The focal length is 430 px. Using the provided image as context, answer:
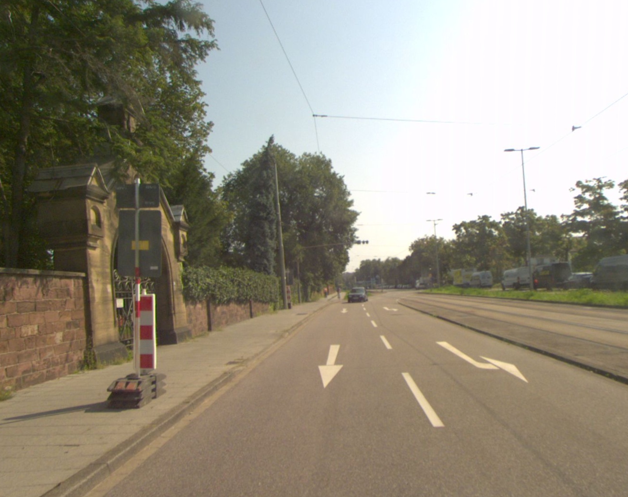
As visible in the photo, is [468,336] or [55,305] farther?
[468,336]

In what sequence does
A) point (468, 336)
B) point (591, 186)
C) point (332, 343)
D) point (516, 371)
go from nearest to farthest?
point (516, 371)
point (332, 343)
point (468, 336)
point (591, 186)

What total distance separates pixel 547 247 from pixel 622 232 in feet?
39.3

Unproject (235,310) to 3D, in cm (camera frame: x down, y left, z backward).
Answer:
(286, 351, -2011)

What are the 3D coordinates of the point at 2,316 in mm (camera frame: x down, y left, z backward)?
(1074, 4773, -6980)

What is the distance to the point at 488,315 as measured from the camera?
1969cm

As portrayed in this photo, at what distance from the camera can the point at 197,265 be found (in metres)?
16.6

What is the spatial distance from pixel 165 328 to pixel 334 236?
3726cm

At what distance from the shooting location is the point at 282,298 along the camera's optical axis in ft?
106

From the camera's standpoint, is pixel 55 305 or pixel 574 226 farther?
pixel 574 226

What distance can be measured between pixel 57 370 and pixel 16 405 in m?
1.35

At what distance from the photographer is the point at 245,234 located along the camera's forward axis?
4487 centimetres

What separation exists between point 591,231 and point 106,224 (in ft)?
120

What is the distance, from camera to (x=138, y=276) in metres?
14.5

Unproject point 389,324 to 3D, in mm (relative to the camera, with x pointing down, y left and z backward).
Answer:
(3388, -3480, -19066)

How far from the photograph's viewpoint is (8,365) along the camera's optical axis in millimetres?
6962

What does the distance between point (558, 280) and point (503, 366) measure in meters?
35.7

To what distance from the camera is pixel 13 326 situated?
23.4 ft

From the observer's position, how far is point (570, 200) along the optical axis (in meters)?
36.3

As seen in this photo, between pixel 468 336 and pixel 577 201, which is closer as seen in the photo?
pixel 468 336

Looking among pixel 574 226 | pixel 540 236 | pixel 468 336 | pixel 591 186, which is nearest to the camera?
pixel 468 336

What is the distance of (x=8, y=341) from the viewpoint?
7.02 meters

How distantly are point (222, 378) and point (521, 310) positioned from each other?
18.5m
